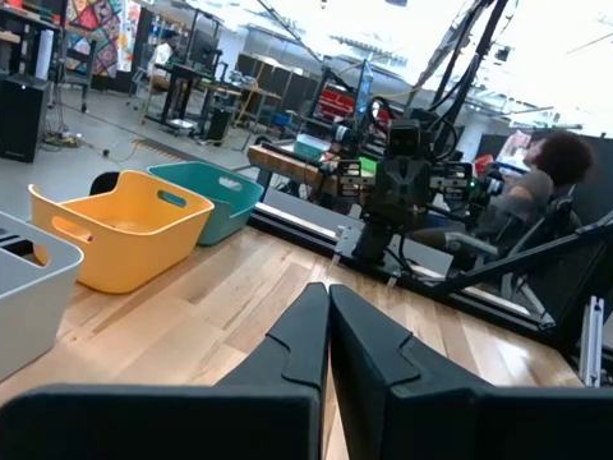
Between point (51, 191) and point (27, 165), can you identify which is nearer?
point (51, 191)

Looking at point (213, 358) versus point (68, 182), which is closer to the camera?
point (213, 358)

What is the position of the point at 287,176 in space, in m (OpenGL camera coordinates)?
(-0.082, 0.228, -1.789)

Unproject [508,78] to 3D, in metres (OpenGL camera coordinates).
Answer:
(2.154, 1.613, -4.457)

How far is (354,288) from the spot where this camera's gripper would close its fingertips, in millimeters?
571

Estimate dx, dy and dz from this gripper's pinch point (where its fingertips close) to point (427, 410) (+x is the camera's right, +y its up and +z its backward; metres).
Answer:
(0.008, -0.001, 0.061)

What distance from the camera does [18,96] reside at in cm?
287.4

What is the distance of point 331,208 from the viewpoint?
183.9 centimetres

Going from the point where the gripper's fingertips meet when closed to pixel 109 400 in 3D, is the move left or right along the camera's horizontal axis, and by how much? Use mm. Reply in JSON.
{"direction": "left", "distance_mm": 23}

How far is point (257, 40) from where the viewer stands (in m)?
5.057

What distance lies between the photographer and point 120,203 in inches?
22.08

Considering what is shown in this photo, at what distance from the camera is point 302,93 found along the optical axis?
16.332 ft

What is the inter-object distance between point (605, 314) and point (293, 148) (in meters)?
1.615

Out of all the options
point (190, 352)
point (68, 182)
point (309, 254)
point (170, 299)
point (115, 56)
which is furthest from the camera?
point (115, 56)

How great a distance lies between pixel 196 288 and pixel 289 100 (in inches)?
190.66

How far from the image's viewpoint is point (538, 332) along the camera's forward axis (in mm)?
727

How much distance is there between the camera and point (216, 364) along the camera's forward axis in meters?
0.378

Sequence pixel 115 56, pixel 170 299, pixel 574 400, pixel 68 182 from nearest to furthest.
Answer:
pixel 574 400 < pixel 170 299 < pixel 68 182 < pixel 115 56

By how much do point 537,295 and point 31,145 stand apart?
3418 mm

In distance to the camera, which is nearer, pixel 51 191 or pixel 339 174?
pixel 339 174

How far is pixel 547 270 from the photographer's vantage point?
0.795 meters

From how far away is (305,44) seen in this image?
192.26 inches

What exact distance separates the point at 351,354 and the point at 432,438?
0.100ft

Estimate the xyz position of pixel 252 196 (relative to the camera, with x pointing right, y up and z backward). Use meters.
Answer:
(-0.101, 0.062, -0.761)

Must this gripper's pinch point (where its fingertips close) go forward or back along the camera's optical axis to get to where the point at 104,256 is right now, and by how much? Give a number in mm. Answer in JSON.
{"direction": "forward", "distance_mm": 284}

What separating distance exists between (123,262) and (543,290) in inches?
29.62

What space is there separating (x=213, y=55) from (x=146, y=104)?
1.106 metres
